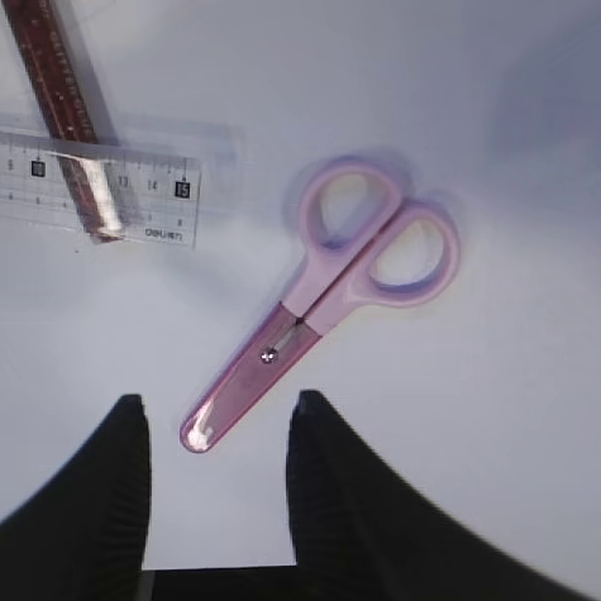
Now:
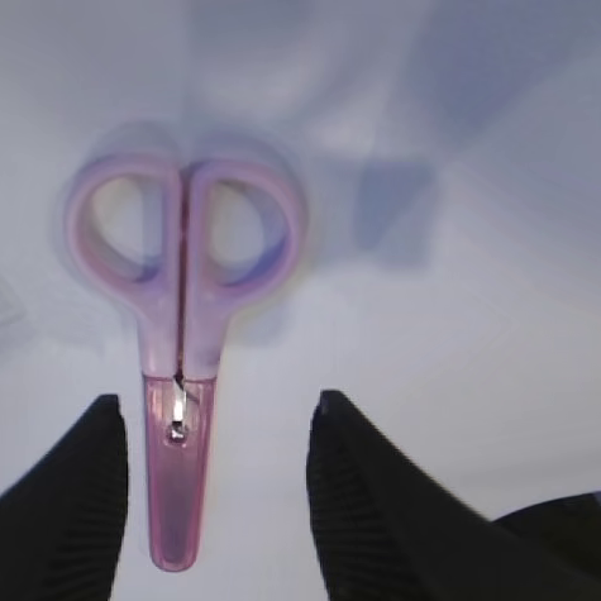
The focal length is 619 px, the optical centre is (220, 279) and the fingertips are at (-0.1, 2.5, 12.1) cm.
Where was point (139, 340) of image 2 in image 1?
[294, 279]
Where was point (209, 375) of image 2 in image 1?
[320, 331]
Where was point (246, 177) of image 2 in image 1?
[438, 229]
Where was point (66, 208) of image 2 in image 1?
[316, 174]
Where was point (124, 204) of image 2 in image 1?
[350, 194]
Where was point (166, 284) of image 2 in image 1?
[341, 259]
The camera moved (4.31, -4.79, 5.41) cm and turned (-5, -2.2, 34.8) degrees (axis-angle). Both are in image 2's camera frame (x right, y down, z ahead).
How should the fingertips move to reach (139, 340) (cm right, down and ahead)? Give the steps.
In image 1: (294, 279)
Lens distortion: small
Without the rotation = (294, 279) rotated by (5, 2.2, -34.8) degrees = (288, 178)
Shift in y = 178 - 340 = -162 px
Pixels from centre = 178 - 279 = -101 px
Depth = (focal length * move down - pixels from centre * move ahead) / shift = (619 * (-4.79) - (-101) * 5.41) / (-162) = (-2965.01 - (-546.41)) / (-162) = -2418.6 / (-162) = 14.9 cm
Right of the camera = (x - centre x) * depth / focal length = (139 - 220) * 14.9 / 619 = -1.9 cm
Down from the camera = (y - centre y) * depth / focal length = (340 - 279) * 14.9 / 619 = 1.5 cm
From the fingertips = (right, down, depth) - fingertips = (-1.9, 1.5, 14.9) - (-0.1, 2.5, 12.1) = (-1.8, -1.0, 2.8) cm
Would the fingertips close on that exact spot? no
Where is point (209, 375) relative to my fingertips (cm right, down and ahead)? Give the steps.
In image 1: (320, 331)
Lens distortion: small
Without the rotation = (320, 331) rotated by (5, 2.2, -34.8) degrees = (339, 206)
Shift in y = 206 - 375 = -169 px
Pixels from centre = 206 - 279 = -73 px
Depth = (focal length * move down - pixels from centre * move ahead) / shift = (619 * (-4.79) - (-73) * 5.41) / (-169) = (-2965.01 - (-394.93)) / (-169) = -2570.08 / (-169) = 15.2 cm
Right of the camera = (x - centre x) * depth / focal length = (209 - 220) * 15.2 / 619 = -0.3 cm
Down from the camera = (y - centre y) * depth / focal length = (375 - 279) * 15.2 / 619 = 2.4 cm
From the fingertips = (right, down, depth) - fingertips = (-0.3, 2.4, 15.2) - (-0.1, 2.5, 12.1) = (-0.2, -0.1, 3.1) cm
Would the fingertips close on that exact spot? no
